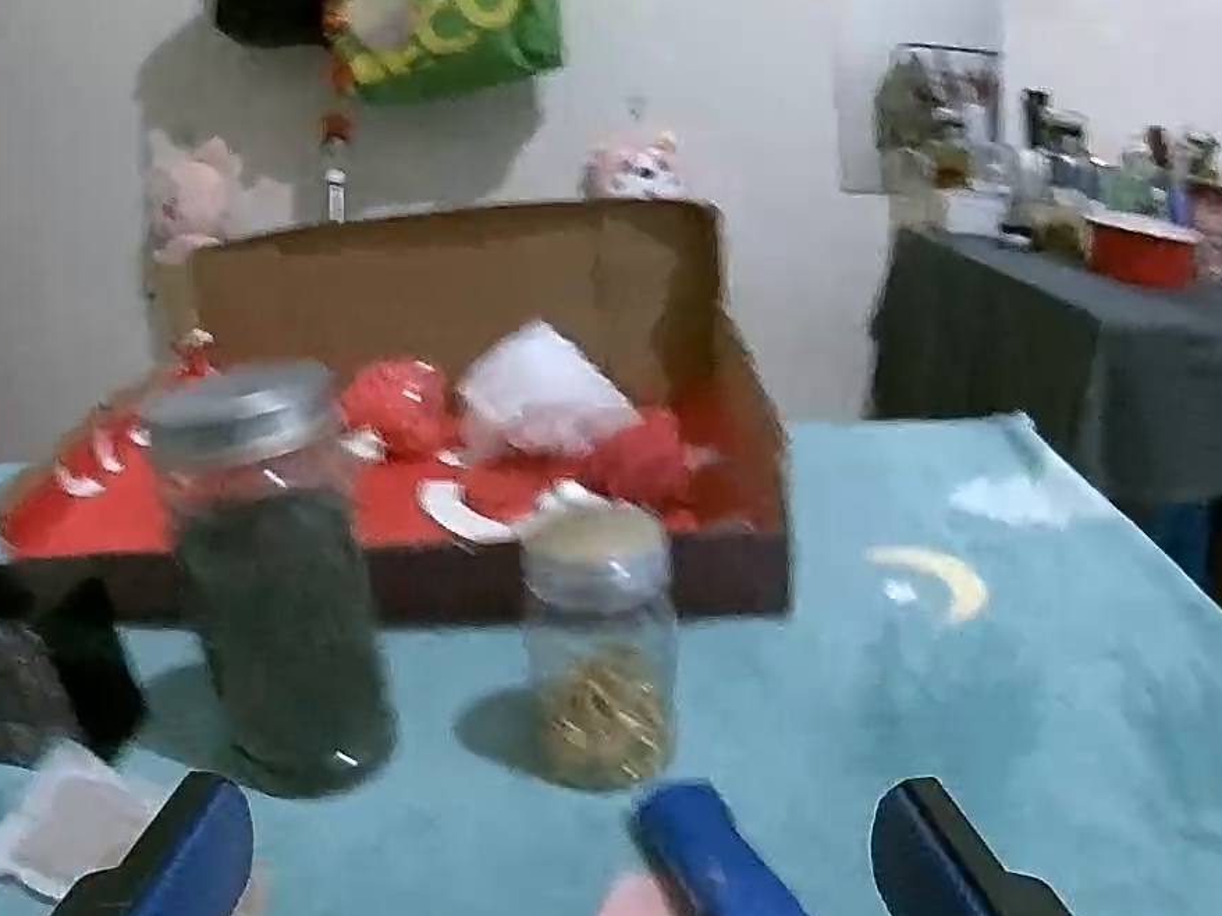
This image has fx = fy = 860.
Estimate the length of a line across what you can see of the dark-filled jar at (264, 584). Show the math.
Real span ≈ 5.2 cm
Endpoints: (190, 604), (363, 558)
Span in pixels = √((363 - 190)² + (604 - 558)²) = 179 px
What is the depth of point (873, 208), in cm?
125.6
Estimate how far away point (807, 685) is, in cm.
29.0
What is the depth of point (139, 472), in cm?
44.9
